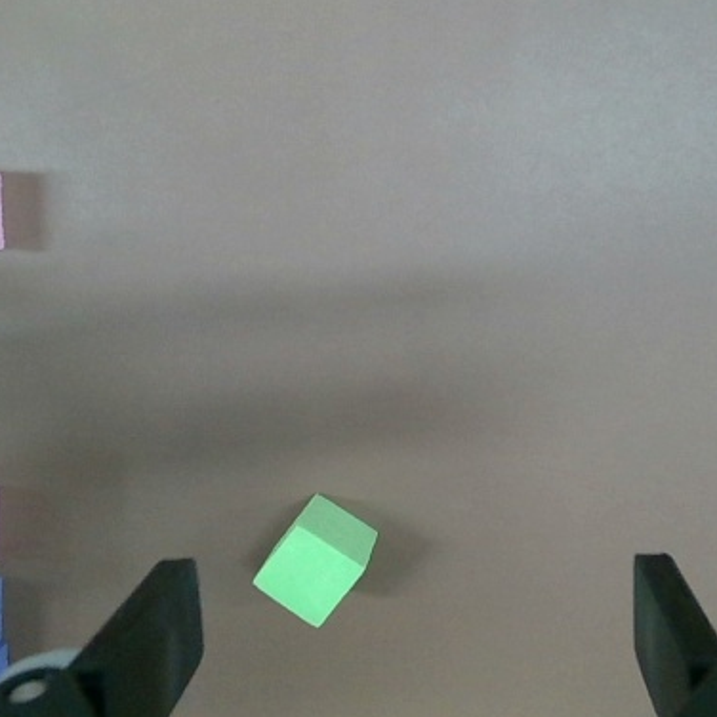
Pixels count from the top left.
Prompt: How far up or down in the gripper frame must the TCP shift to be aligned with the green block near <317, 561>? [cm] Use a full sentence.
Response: In the end effector's frame, the vertical correction needed to align with the green block near <317, 561> is 17.0 centimeters down.

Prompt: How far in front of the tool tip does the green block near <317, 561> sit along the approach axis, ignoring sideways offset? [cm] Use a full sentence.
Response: The axial distance from the jaws to the green block near <317, 561> is 34.5 centimeters.

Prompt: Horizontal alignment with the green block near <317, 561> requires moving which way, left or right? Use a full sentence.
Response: The side of the gripper that the green block near <317, 561> is on is the left.

